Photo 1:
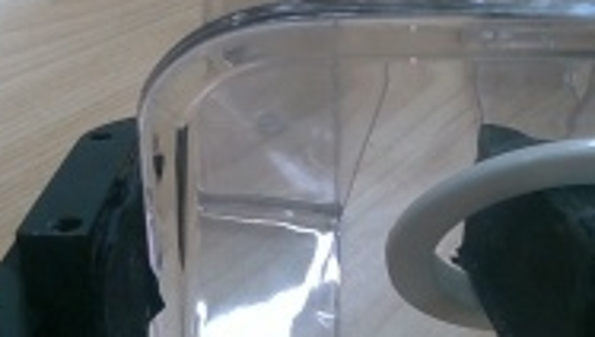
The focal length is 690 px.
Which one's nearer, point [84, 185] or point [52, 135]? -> point [84, 185]
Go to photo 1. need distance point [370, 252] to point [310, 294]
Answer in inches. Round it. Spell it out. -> one inch
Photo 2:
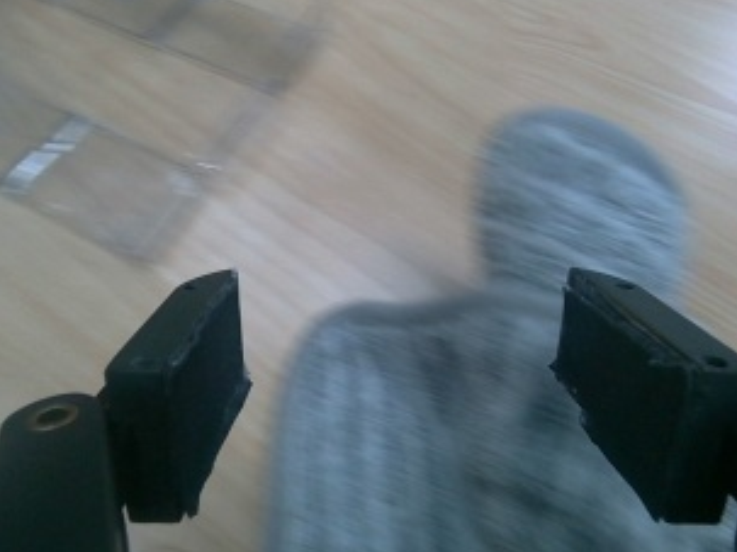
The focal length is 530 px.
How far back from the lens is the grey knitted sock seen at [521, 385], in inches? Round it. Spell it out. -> seven inches
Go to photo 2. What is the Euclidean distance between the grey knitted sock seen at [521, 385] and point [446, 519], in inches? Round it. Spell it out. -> two inches
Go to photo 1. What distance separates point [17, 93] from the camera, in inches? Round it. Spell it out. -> nine inches
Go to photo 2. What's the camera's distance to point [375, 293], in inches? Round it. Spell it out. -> eight inches
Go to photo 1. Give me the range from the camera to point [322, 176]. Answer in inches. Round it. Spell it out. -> nine inches
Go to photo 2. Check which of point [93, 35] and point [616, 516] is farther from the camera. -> point [93, 35]
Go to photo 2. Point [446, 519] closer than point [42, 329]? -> yes
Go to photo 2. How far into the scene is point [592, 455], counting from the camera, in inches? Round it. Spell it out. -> seven inches
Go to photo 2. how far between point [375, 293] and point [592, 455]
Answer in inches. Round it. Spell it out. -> four inches
